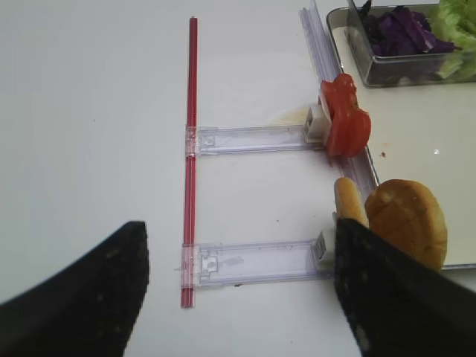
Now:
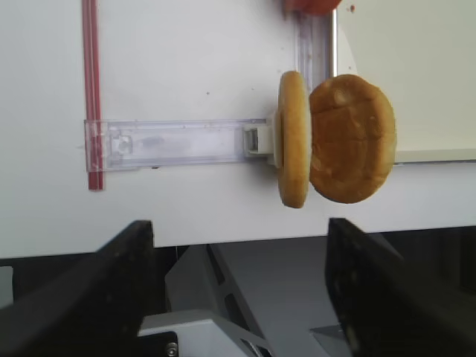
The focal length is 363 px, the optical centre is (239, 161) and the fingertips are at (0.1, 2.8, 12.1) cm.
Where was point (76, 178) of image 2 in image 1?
[171, 296]
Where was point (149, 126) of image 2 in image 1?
[231, 247]
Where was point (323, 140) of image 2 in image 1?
[384, 235]
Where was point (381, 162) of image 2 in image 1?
[435, 231]
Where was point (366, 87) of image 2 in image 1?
[403, 181]
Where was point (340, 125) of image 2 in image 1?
[392, 217]
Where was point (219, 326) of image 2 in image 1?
out of view
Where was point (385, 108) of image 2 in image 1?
[422, 189]
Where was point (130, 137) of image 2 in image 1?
[216, 258]
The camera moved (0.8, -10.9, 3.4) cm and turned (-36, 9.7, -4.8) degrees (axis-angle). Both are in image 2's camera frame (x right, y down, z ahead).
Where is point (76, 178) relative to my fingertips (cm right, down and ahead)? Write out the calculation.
In image 1: (171, 296)
Lens distortion: small
Without the rotation = (171, 296) rotated by (36, -9.7, 4.8) degrees = (104, 51)
Parallax in y = 51 - 178 = -127 px
Pixels from centre = 51 - 161 = -110 px
Depth = (focal length * move down - pixels from centre * move ahead) / parallax = (363 * (-10.9) - (-110) * 3.4) / (-127) = (-3956.7 - (-374)) / (-127) = -3582.7 / (-127) = 28.2 cm
Right of the camera = (x - centre x) * depth / focal length = (76 - 239) * 28.2 / 363 = -12.7 cm
Down from the camera = (y - centre y) * depth / focal length = (178 - 161) * 28.2 / 363 = 1.3 cm
From the fingertips = (right, down, depth) - fingertips = (-12.7, 1.3, 28.2) - (0.1, 2.8, 12.1) = (-12.8, -1.5, 16.1) cm
If I closed now, would that point be between the fingertips? no
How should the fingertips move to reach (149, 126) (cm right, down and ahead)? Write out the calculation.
In image 1: (231, 247)
Lens distortion: small
Without the rotation = (231, 247) rotated by (36, -9.7, 4.8) degrees = (167, 4)
Parallax in y = 4 - 126 = -122 px
Pixels from centre = 4 - 161 = -157 px
Depth = (focal length * move down - pixels from centre * move ahead) / parallax = (363 * (-10.9) - (-157) * 3.4) / (-122) = (-3956.7 - (-533.8)) / (-122) = -3422.9 / (-122) = 28.1 cm
Right of the camera = (x - centre x) * depth / focal length = (149 - 239) * 28.1 / 363 = -7.0 cm
Down from the camera = (y - centre y) * depth / focal length = (126 - 161) * 28.1 / 363 = -2.7 cm
From the fingertips = (right, down, depth) - fingertips = (-7.0, -2.7, 28.1) - (0.1, 2.8, 12.1) = (-7.1, -5.5, 16.0) cm
If I closed now, would that point be between the fingertips? no
